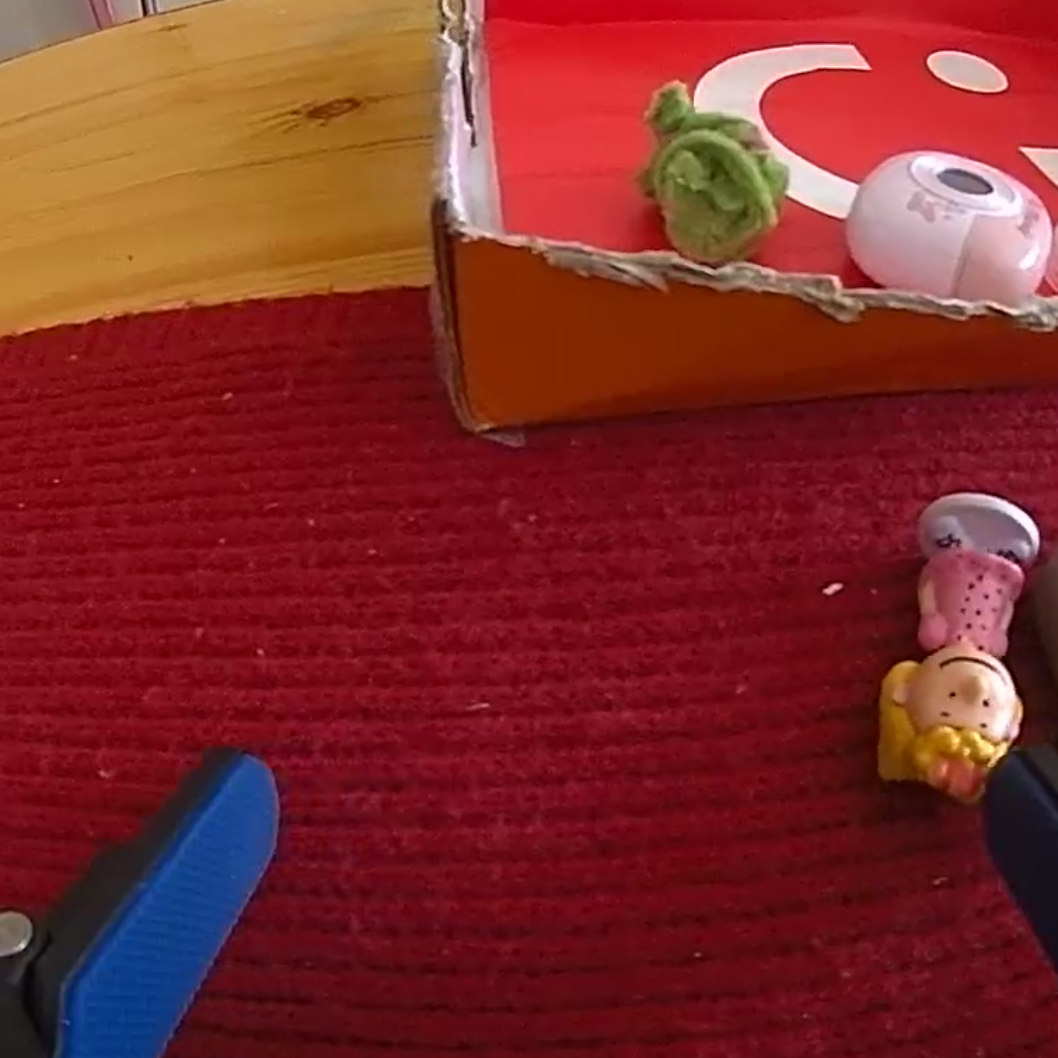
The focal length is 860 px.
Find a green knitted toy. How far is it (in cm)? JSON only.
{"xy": [712, 174], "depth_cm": 16.6}
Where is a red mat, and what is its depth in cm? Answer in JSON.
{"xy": [348, 657], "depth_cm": 13.1}
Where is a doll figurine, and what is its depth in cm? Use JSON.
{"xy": [957, 657], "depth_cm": 11.9}
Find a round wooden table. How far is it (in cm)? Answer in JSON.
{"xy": [95, 167], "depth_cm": 23.8}
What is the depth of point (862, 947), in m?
0.106
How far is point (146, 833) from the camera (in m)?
0.081
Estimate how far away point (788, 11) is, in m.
0.284
